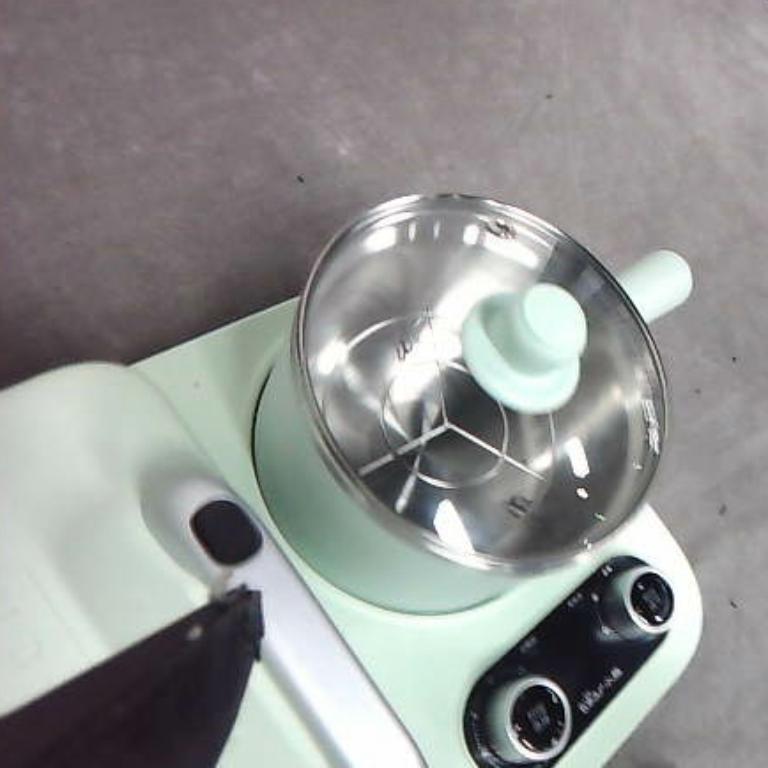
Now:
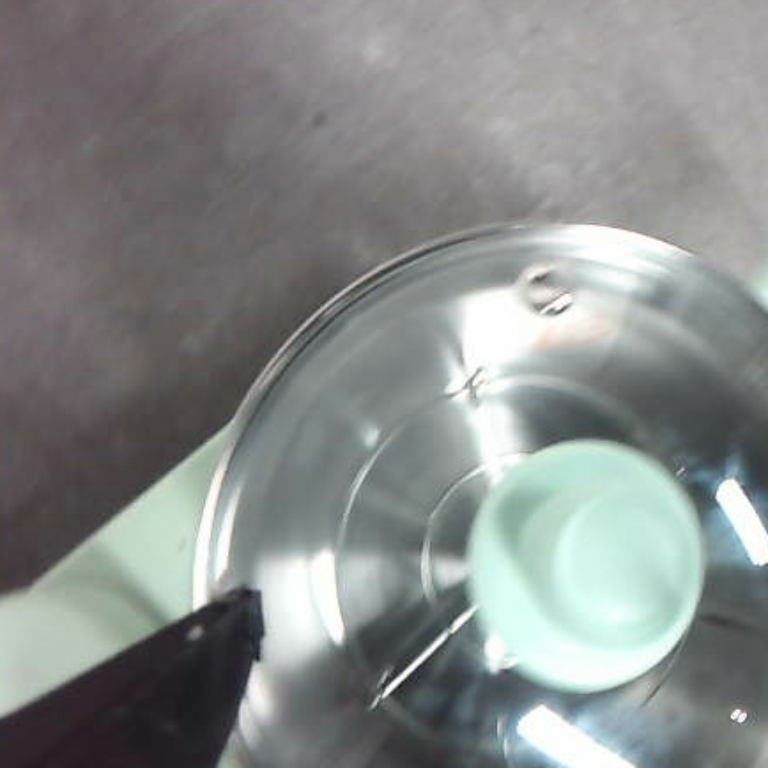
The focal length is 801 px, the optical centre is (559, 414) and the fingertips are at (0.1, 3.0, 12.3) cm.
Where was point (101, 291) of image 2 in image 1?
[124, 242]
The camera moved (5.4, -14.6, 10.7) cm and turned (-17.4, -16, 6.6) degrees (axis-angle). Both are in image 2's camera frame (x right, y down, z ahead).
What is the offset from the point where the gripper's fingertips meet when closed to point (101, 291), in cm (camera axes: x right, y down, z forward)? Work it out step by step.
In image 1: (124, 242)
Lens distortion: small
Corrected for the turn = (124, 242) rotated by (17.4, 16, -6.6) degrees = (323, 38)
Disparity in y = 38 − 291 = -253 px
Pixels from centre = 38 − 414 = -376 px
Depth = (focal length × move down − pixels from centre × move ahead) ÷ disparity = (801 × (-14.6) − (-376) × 10.7) ÷ (-253) = (-11694.6 − (-4023.2)) ÷ (-253) = -7671.4 ÷ (-253) = 30.3 cm
Right of the camera ≈ -17.1 cm
Down from the camera ≈ -4.7 cm
Offset = (right, down, depth) − fingertips = (-17.1, -4.7, 30.3) − (0.1, 3.0, 12.3) = (-17.2, -7.7, 18.0) cm
Between the fingers? no
